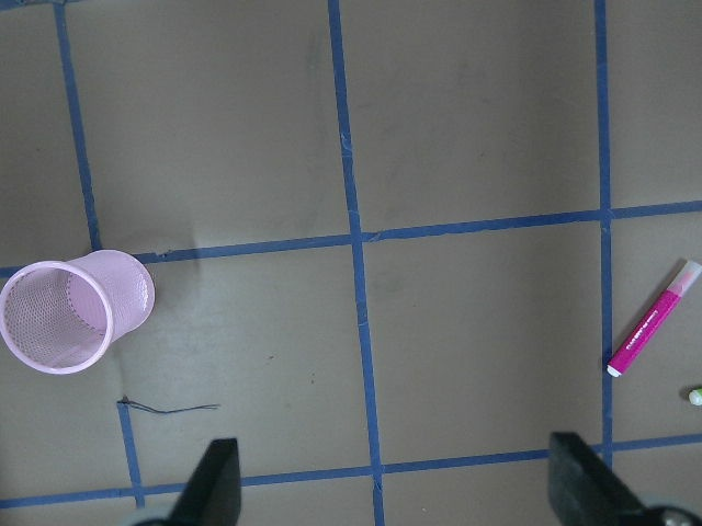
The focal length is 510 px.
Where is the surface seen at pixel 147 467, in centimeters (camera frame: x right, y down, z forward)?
(-21.5, 21.3, 51.7)

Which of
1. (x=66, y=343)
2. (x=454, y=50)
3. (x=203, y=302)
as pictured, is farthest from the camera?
(x=203, y=302)

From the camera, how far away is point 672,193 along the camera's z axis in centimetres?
48.0

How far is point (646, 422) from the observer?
20.33 inches

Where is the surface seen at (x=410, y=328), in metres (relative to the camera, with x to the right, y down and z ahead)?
(0.052, 0.067, 0.498)

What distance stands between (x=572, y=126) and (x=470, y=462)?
0.347 metres

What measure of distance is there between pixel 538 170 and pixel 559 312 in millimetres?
141

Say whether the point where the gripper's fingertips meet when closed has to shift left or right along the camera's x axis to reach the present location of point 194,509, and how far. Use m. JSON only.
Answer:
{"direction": "left", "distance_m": 0.046}

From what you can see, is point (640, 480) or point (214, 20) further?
point (640, 480)

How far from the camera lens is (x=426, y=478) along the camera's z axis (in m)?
0.523

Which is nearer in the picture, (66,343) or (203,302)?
(66,343)

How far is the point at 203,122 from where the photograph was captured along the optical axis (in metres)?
0.465

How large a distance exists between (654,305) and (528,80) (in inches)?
9.84

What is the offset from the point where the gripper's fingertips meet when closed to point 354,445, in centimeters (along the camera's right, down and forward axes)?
(-1.4, 13.0, 35.7)

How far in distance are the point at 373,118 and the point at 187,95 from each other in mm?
171

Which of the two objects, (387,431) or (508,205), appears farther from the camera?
(387,431)

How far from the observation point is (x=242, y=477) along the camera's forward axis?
20.50 inches

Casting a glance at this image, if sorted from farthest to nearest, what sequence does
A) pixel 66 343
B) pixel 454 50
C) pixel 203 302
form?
pixel 203 302 → pixel 454 50 → pixel 66 343

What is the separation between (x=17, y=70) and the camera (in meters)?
0.455

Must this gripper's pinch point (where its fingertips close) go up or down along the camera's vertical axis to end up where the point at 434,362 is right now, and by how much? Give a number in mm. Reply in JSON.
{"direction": "down", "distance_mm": 42}

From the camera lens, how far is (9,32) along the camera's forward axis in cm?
45.0

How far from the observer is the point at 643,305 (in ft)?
1.632

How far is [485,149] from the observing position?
18.59 inches

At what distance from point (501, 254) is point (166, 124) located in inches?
13.26

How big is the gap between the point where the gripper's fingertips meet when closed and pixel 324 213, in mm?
339

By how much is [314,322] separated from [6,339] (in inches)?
9.95

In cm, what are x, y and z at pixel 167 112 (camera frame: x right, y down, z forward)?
(-17.4, -13.5, 46.3)
